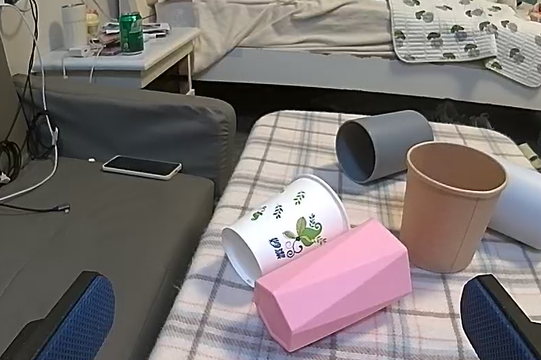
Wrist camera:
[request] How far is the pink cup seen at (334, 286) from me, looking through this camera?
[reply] 25.8 cm.
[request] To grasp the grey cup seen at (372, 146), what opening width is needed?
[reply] 6.8 cm.
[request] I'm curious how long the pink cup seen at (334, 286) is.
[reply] 10.6 cm.
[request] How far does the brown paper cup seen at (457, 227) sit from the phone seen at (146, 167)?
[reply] 70.4 cm.
